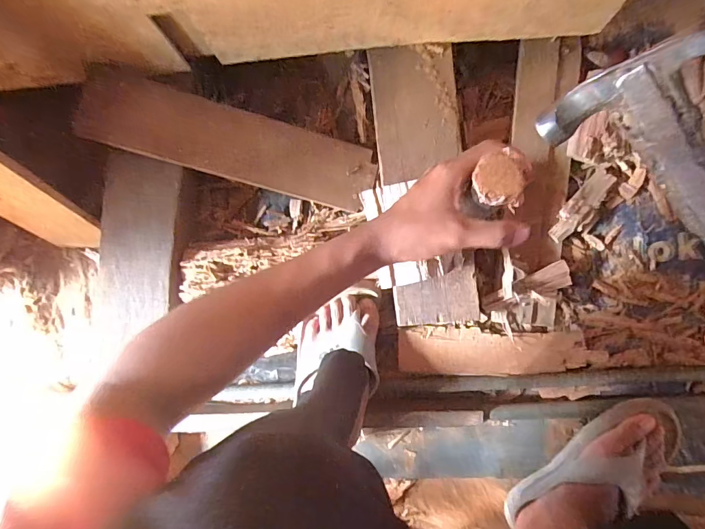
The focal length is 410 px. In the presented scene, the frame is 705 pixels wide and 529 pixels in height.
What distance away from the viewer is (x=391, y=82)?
0.559 meters

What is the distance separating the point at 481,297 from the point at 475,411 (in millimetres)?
172

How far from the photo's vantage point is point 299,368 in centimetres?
60.8

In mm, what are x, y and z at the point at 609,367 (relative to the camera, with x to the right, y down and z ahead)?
(377, 151, 596)

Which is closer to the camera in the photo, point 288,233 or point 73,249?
point 288,233

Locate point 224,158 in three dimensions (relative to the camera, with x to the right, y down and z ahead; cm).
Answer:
(-18.6, -15.4, 58.8)

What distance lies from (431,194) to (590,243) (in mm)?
387

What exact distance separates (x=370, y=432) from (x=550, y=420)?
0.274 m

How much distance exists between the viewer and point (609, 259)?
0.608 m

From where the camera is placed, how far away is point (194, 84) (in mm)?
601

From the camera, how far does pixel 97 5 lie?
1.494ft

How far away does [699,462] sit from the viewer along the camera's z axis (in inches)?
22.89

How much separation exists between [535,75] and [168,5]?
19.41 inches

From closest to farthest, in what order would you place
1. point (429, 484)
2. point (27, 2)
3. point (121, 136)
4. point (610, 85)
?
point (610, 85) → point (27, 2) → point (121, 136) → point (429, 484)

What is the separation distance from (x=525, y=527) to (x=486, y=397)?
186mm

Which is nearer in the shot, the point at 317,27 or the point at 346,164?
the point at 317,27

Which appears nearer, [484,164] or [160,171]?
[484,164]

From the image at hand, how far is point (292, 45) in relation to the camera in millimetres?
539

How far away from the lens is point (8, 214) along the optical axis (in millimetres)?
587

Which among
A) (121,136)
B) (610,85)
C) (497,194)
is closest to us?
(610,85)

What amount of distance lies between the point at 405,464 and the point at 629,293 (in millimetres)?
427

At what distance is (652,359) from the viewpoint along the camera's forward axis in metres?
0.587

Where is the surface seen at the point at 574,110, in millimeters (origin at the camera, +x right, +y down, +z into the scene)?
(137, -95, 252)
